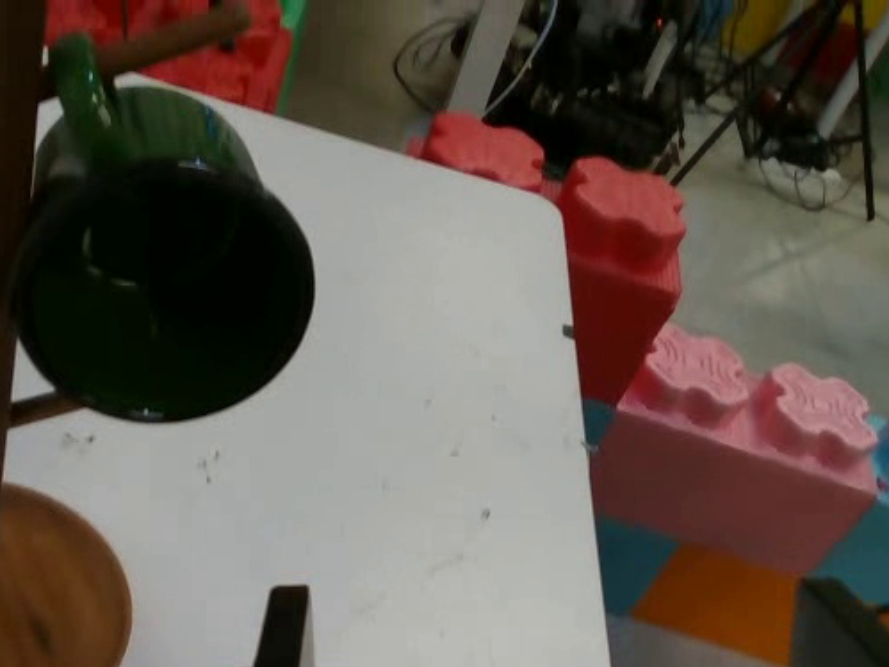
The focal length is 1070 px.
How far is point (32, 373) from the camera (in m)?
0.631
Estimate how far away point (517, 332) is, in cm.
77.9
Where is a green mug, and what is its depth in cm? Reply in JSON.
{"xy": [164, 271], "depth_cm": 40.4}
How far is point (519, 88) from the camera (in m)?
2.144
